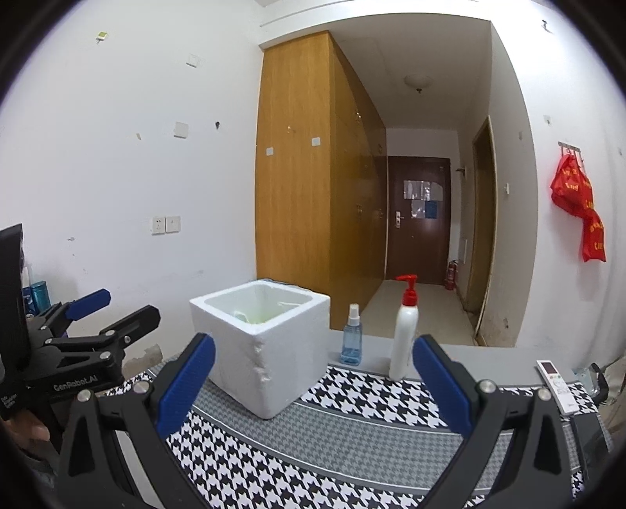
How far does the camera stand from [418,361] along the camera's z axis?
0.097 m

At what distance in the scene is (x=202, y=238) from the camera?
4.260 ft

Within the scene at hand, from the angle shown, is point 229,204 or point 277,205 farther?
point 277,205

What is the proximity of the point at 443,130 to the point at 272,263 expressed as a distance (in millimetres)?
3507

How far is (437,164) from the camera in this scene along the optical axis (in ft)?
10.519

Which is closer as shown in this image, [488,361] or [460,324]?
[488,361]

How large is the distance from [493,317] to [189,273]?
217.0cm

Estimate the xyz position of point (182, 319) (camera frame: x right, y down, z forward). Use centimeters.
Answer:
(-74.6, 30.4, 120.5)

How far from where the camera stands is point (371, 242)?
2.734 meters

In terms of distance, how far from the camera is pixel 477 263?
7.527 feet

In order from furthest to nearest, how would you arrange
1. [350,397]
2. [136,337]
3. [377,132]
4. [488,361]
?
[377,132], [488,361], [350,397], [136,337]

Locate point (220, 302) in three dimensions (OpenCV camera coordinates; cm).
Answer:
(-16.8, 6.5, 41.0)

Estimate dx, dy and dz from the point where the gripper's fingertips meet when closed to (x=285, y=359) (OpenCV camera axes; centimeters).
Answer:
(-4.1, 9.7, 19.5)

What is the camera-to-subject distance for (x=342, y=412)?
33.2 cm

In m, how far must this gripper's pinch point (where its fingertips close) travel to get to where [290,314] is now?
0.211

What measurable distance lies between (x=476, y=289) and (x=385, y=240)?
1764 millimetres

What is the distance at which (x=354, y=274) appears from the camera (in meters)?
2.139

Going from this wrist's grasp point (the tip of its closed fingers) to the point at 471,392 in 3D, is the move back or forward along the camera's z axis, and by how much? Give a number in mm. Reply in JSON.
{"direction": "back", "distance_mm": 68}

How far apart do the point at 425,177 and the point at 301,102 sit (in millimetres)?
2708

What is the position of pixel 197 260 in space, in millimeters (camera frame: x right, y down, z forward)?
(-675, -32, 1284)

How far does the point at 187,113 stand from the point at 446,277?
3.811 metres

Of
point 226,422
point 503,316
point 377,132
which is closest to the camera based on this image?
point 226,422

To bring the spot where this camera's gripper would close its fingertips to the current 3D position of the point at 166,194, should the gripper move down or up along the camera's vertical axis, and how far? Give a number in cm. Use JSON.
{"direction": "up", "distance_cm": 40.9}

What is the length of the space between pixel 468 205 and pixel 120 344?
3.458 meters

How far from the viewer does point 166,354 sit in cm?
109.2

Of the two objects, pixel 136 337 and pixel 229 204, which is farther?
pixel 229 204

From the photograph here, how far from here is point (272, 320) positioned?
31.2 cm
